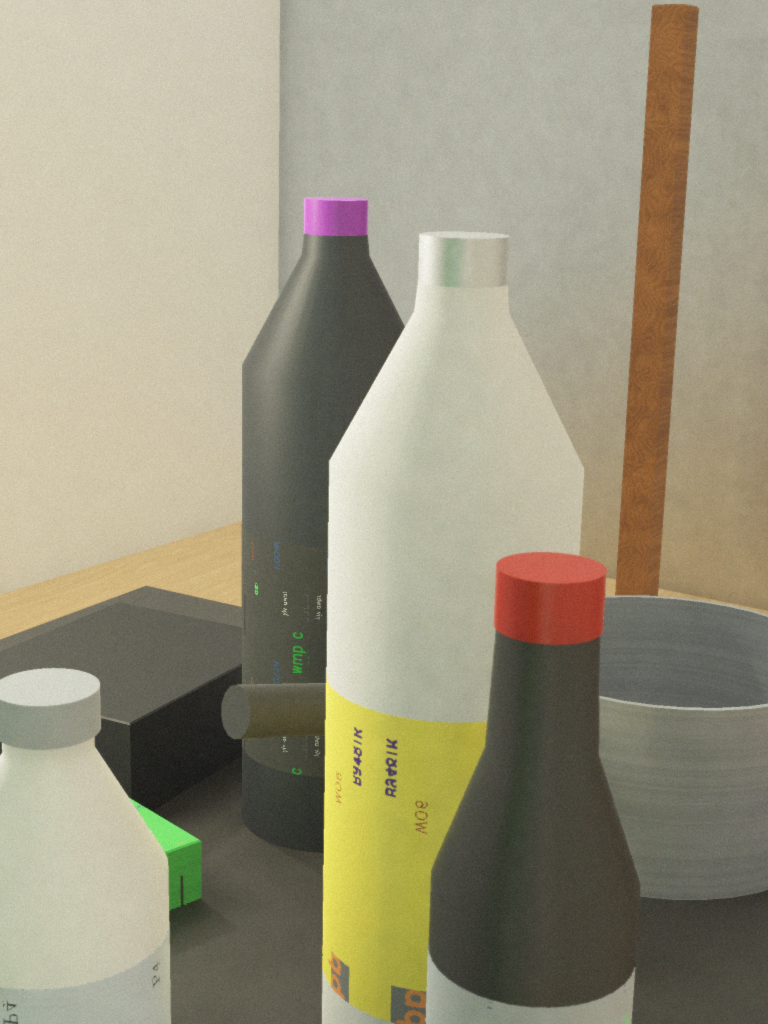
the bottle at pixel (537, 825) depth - 414 millimeters
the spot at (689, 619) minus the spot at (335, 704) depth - 311 millimeters
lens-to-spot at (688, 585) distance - 4220 millimeters
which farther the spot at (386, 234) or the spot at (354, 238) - The spot at (386, 234)
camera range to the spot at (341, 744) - 533 millimeters
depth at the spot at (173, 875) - 688 millimeters
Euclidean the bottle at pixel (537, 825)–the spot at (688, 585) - 3890 millimeters
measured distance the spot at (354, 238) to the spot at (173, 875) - 301 millimeters
